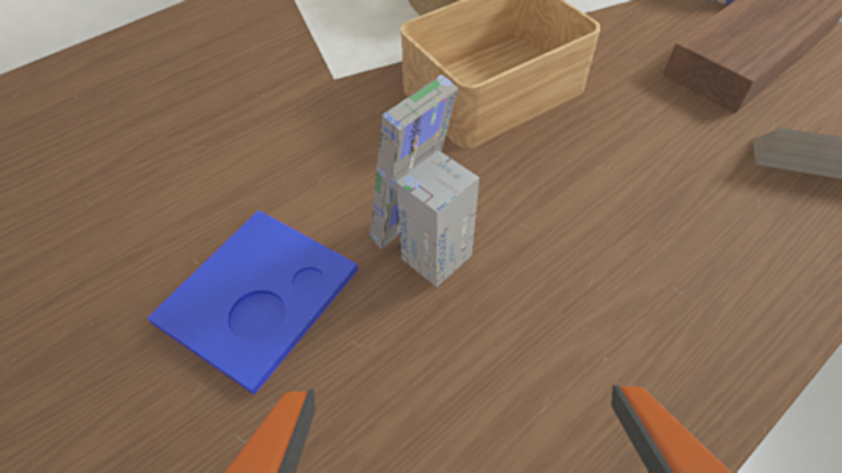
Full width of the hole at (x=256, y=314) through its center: 1.8 inches
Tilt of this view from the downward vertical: 36 deg
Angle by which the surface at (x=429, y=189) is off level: 0 deg
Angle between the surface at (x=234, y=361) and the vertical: 90 deg
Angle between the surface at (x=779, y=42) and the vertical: 90 deg
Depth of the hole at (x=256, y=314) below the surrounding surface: 0.2 inches
